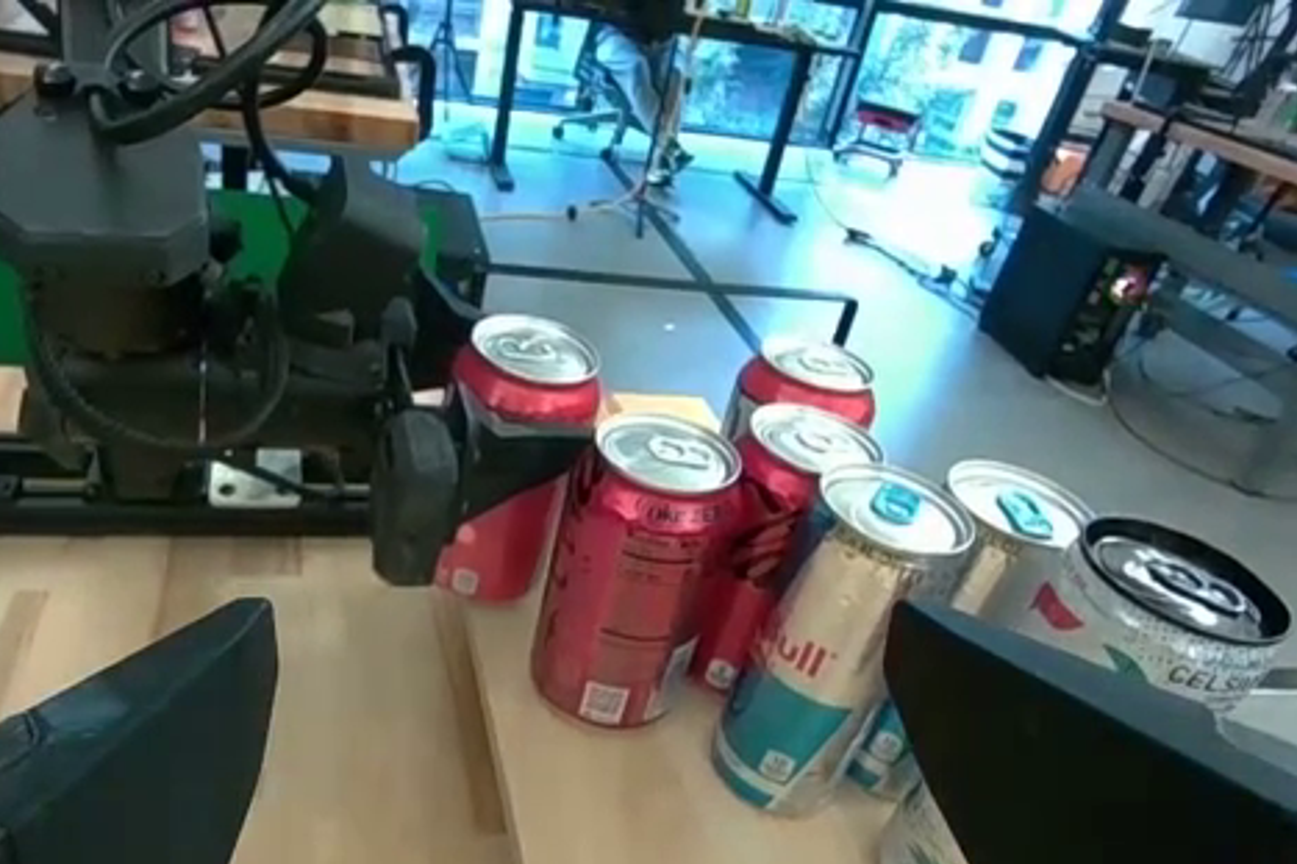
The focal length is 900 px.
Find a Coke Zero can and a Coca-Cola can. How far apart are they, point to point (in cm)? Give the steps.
Coke Zero can: at (798, 443), depth: about 34.9 cm
Coca-Cola can: at (651, 484), depth: about 31.1 cm
Offset across the image: about 6.5 cm
Depth offset = 34.9 - 31.1 = 3.8 cm
Total distance = sqrt(offset across the image^2 + depth offset^2) = sqrt(6.5^2 + 3.8^2) = 7.5 cm
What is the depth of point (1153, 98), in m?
3.28
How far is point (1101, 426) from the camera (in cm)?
286.2
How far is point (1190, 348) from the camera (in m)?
3.22
